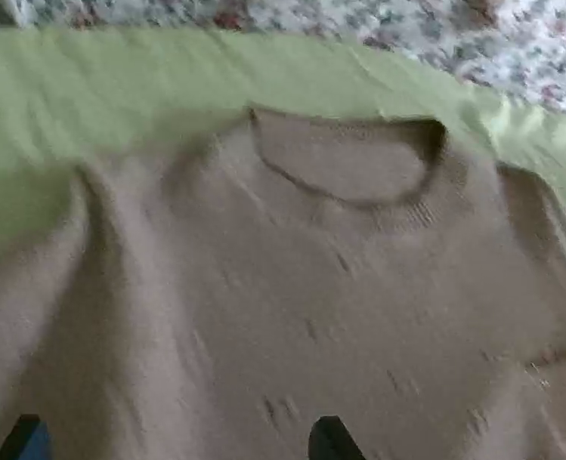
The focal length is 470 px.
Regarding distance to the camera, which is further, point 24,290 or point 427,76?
point 427,76

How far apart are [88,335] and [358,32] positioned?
1.255ft

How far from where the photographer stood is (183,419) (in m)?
0.172

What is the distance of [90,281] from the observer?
193 millimetres

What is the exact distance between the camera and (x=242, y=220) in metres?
0.259

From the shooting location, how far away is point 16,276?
0.192m

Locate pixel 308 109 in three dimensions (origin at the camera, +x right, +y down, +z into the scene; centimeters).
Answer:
(2.1, -8.9, 34.1)

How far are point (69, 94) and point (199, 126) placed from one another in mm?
91

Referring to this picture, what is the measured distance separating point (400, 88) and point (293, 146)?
164 millimetres

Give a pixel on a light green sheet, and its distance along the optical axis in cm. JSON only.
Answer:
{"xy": [38, 94], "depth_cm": 27.2}

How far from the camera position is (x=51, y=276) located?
0.193m

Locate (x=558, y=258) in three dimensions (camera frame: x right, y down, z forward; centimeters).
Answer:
(22.2, 1.3, 32.6)

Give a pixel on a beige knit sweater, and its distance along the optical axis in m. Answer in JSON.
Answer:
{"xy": [226, 322], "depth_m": 0.207}

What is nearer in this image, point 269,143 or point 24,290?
point 24,290

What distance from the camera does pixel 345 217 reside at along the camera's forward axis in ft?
0.931

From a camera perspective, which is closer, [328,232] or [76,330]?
[76,330]

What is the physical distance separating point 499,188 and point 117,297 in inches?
12.35

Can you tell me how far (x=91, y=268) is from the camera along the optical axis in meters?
0.196

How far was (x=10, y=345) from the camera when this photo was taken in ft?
0.572
